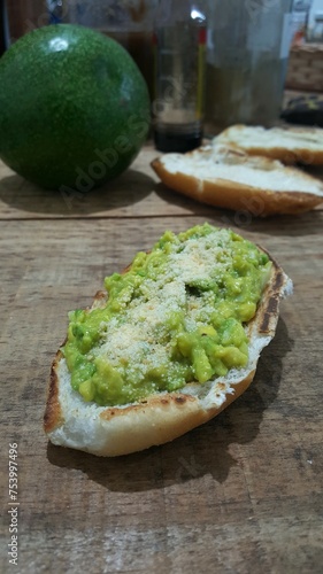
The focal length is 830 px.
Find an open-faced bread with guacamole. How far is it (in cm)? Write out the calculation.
Position in the image: (166, 343)
Endpoints: (53, 442), (264, 251)
Apparent span = √((264 - 53)² + (442 - 251)²) = 285 px
Physical span ≈ 11.5 cm
Depth = focal length × physical span / apparent span = 830 × 11.5 / 285 = 33.5 cm
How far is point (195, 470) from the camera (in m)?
0.323
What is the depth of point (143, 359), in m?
0.323
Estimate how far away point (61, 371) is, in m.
0.343
